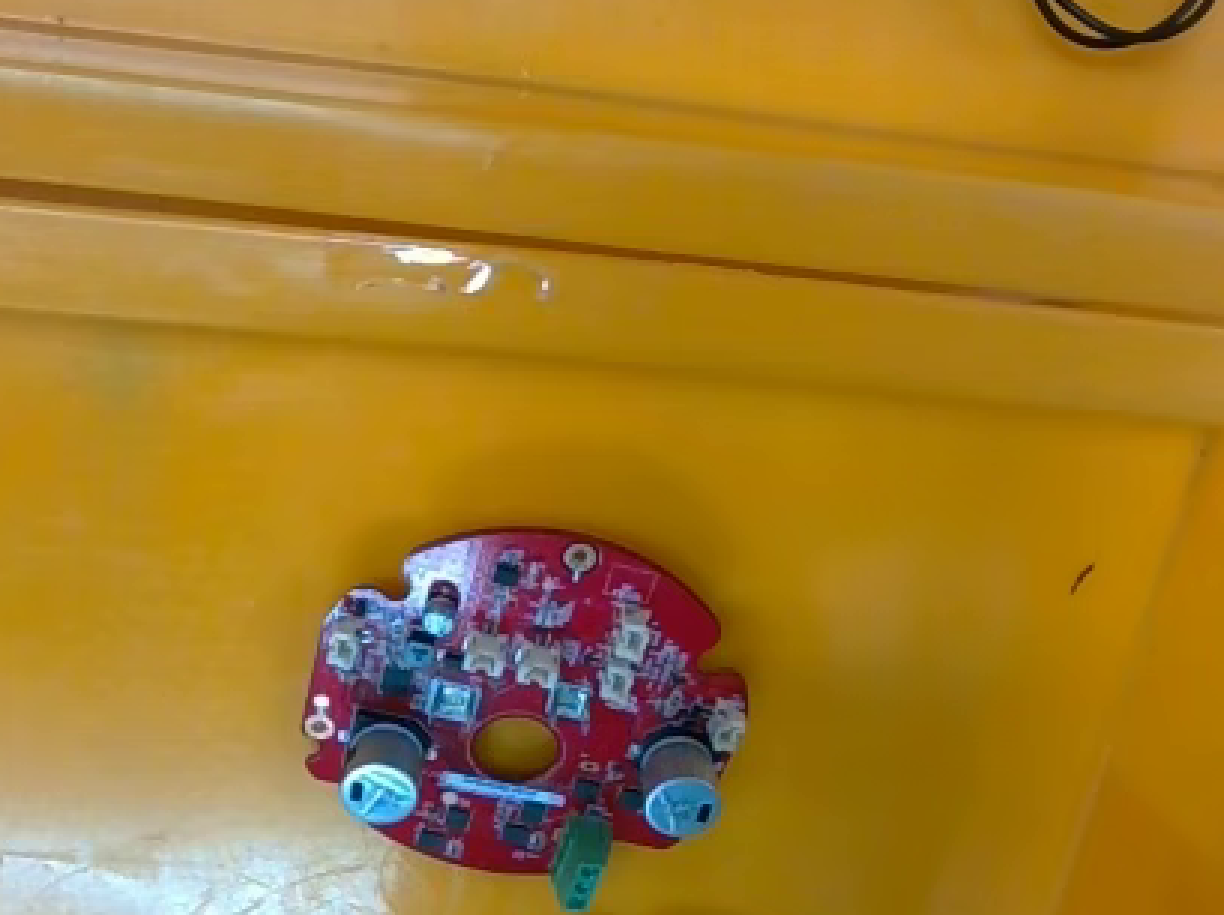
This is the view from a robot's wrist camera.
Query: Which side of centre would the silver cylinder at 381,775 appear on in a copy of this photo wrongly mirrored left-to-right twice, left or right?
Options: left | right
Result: left
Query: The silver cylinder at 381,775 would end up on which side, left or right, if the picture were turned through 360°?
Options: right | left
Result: left
